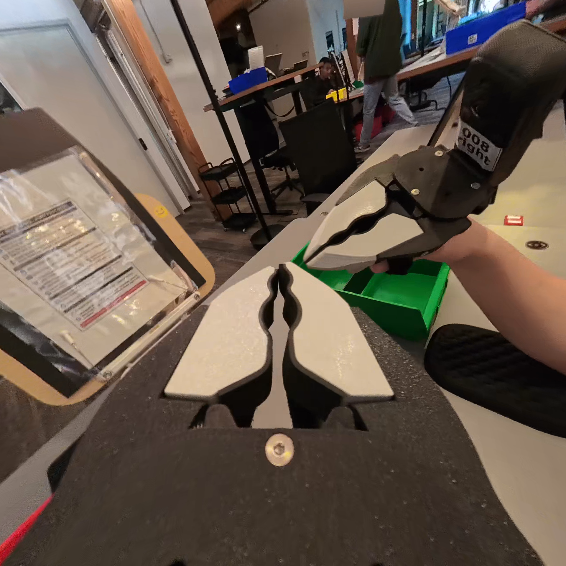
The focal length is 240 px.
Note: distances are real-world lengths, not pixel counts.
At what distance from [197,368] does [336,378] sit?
4.1 cm

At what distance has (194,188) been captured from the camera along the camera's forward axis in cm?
471.7

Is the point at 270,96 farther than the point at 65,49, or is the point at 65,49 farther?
the point at 65,49

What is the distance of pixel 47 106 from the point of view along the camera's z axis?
2732mm

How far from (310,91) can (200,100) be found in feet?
8.89

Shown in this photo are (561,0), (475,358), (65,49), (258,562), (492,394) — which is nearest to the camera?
(258,562)

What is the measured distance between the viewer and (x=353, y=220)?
7.85 inches

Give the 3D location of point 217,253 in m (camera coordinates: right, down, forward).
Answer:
(-0.704, -0.321, 2.573)

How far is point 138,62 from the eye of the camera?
7.400 ft

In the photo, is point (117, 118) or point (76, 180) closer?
point (76, 180)

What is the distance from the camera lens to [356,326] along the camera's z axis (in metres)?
0.09

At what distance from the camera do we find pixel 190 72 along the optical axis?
4.39 m

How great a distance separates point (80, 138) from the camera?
299.3 centimetres

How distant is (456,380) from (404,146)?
1.40 metres

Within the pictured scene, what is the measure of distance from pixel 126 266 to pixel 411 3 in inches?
288.05

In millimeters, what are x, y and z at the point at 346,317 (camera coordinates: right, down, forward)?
(24, 13, 91)

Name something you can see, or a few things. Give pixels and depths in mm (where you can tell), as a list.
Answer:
- clear stand [76,263]
- white table [505,490]: 265 mm
- green bin [398,294]: 516 mm

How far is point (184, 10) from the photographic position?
4.09 m
